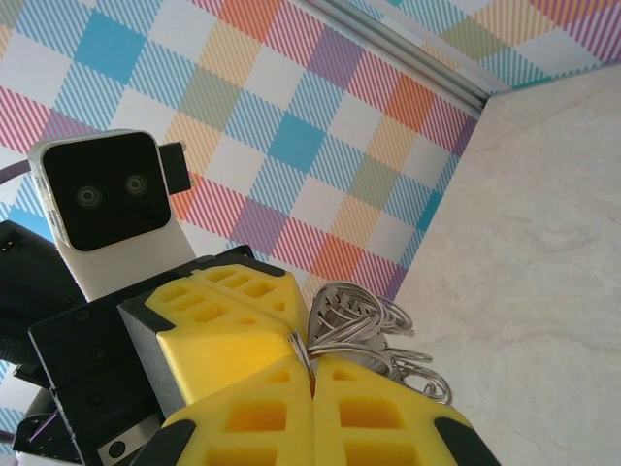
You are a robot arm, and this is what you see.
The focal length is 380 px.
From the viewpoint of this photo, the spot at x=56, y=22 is 60.2 cm away.
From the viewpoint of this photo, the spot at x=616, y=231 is 41.4 cm away.
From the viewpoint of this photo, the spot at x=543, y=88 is 60.8 cm away.
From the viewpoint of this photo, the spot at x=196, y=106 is 67.0 cm away.
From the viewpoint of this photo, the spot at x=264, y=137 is 70.6 cm away.
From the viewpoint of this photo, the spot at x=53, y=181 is 13.3 cm away.
